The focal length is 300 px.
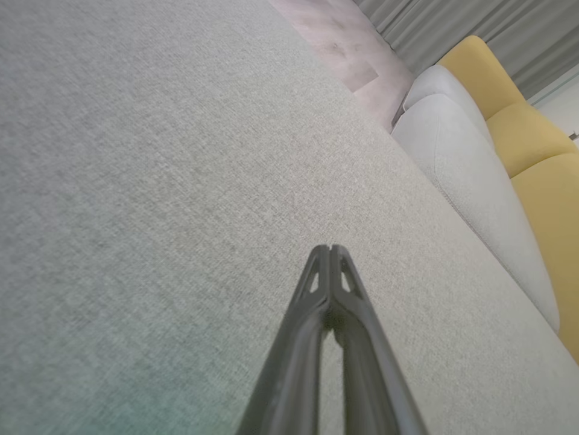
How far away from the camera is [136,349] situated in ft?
0.359

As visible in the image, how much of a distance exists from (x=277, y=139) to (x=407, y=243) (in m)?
0.131

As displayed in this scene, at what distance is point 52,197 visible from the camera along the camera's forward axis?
0.118m

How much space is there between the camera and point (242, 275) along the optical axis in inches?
5.57

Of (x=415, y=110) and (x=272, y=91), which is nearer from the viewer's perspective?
(x=272, y=91)

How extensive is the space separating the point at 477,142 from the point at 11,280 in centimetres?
123.3

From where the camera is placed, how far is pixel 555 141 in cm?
133.8

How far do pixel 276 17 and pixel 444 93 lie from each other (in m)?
1.400

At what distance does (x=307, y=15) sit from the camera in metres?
1.745

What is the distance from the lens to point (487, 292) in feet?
0.933

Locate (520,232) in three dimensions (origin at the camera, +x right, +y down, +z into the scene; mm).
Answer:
(595, 37, 687)

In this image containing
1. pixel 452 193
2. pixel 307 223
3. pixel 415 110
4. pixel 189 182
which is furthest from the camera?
pixel 415 110

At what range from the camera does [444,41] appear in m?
2.843

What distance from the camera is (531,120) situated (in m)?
1.672

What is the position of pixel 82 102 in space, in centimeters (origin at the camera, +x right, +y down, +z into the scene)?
(-9.2, -5.1, 14.3)

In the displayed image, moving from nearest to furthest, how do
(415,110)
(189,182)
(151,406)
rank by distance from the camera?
(151,406) → (189,182) → (415,110)

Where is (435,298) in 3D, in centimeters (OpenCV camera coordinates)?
(11.4, 6.4, 21.6)

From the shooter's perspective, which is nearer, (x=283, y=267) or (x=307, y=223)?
(x=283, y=267)

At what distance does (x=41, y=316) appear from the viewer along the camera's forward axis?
3.97 inches

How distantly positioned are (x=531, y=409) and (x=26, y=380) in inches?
13.23

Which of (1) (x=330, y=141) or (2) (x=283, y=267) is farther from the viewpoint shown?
(1) (x=330, y=141)

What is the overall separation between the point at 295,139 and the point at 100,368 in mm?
172

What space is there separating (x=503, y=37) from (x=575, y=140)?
5.105ft
